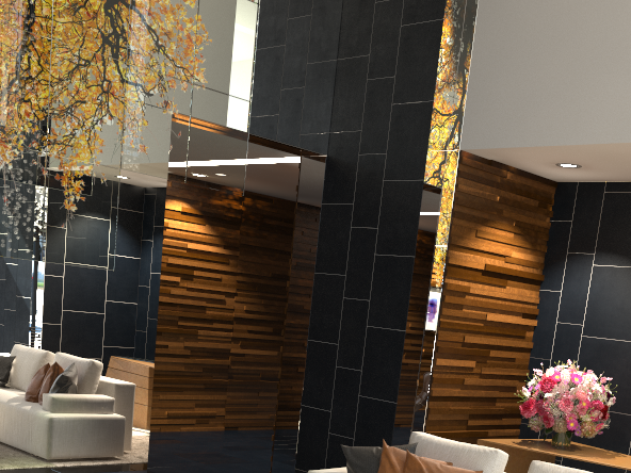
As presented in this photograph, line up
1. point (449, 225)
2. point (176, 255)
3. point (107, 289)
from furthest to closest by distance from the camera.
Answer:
point (176, 255) > point (449, 225) > point (107, 289)

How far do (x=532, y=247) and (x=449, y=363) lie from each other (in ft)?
4.37

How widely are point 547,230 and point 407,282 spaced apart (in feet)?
4.70

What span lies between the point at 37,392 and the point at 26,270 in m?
0.80

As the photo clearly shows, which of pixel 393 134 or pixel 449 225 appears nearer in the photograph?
pixel 449 225

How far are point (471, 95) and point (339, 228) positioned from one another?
1.51 metres

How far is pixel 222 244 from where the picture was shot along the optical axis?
10917mm

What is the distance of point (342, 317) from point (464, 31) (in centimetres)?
227

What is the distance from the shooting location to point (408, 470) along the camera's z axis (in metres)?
5.38

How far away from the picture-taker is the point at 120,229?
6.64m

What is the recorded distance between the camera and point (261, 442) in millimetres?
10309

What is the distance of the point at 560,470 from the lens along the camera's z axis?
504 centimetres

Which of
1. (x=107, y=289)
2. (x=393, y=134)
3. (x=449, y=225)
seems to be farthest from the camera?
(x=393, y=134)

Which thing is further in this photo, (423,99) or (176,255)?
(176,255)

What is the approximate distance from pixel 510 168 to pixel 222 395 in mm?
5004

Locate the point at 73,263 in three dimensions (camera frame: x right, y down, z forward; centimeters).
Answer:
(-135, 16, 535)

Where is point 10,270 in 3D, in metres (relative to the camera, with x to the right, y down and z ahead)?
(-1.94, 0.22, 6.07)

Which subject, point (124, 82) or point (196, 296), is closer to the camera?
point (124, 82)

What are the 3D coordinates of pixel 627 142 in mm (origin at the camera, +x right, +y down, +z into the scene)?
(1948, -569, 6052)

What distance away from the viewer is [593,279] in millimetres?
7479

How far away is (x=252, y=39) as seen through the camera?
6.23 meters

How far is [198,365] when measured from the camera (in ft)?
35.1

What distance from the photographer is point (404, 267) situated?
7.22 meters
